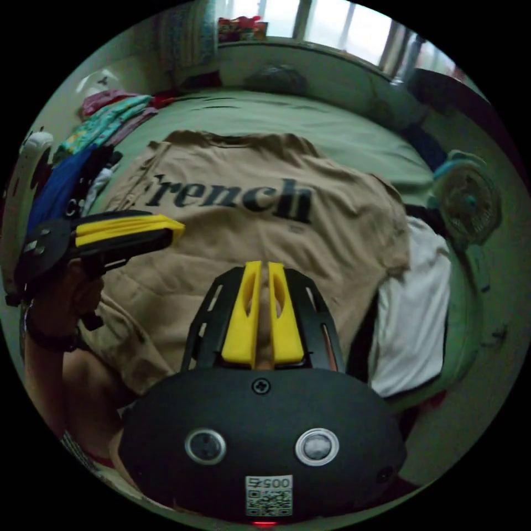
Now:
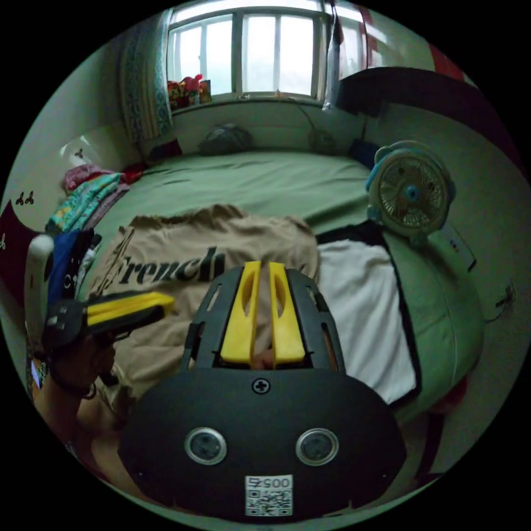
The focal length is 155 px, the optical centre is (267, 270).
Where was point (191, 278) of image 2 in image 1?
[263, 210]
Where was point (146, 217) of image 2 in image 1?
[190, 132]
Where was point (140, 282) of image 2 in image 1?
[180, 205]
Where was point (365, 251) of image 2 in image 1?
[435, 237]
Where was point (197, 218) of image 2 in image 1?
[263, 142]
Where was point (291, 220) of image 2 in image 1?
[378, 179]
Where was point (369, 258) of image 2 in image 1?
[438, 245]
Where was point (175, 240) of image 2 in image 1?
[231, 162]
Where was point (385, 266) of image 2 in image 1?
[445, 257]
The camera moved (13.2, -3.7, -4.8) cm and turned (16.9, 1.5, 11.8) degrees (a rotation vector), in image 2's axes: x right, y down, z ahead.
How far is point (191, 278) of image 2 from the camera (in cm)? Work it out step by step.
Same point in image 1: (263, 210)
Lens distortion: too large to triangulate
Estimated depth ~ 29.2 cm
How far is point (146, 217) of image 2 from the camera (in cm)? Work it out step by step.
Same point in image 1: (190, 132)
Lens distortion: too large to triangulate
Estimated depth ~ 39.6 cm
